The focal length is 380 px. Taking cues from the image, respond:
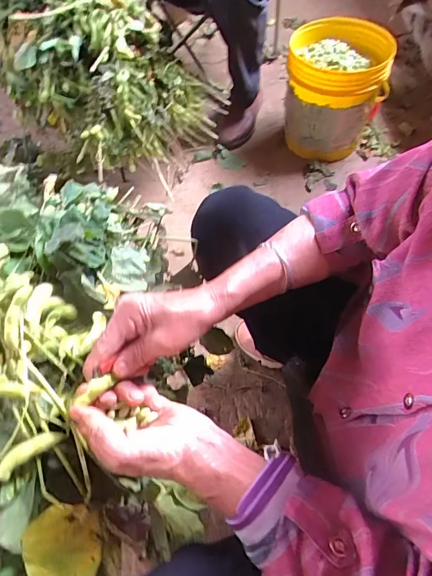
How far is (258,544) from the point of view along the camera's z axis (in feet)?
0.927

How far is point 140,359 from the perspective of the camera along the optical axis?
336 millimetres

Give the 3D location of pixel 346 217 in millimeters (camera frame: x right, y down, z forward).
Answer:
(133, -72, 382)

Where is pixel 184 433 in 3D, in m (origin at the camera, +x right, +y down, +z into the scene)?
(-0.026, 0.119, 0.306)

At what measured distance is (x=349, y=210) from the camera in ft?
1.255

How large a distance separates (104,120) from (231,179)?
38.0cm

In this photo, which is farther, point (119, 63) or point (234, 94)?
point (234, 94)

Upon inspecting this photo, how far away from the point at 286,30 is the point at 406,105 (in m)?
0.623

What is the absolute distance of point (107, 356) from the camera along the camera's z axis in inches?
12.68

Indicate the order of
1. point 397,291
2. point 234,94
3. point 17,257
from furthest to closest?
point 234,94
point 17,257
point 397,291

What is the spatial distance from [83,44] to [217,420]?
0.747 meters

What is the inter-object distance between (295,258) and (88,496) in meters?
0.285

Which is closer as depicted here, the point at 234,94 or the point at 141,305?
the point at 141,305

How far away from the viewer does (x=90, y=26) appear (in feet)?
2.374

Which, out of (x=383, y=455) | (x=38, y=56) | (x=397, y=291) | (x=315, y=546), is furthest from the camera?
(x=38, y=56)

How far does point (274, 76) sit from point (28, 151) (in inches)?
32.16

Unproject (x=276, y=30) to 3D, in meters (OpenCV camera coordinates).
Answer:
(0.227, -0.959, 1.398)

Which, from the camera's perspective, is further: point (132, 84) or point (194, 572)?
point (132, 84)

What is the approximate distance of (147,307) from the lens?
32.4 cm

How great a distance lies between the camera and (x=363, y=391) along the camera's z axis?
352 mm

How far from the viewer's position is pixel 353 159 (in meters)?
1.052

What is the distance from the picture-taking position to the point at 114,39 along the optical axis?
2.357 feet

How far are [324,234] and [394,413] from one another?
0.177 metres
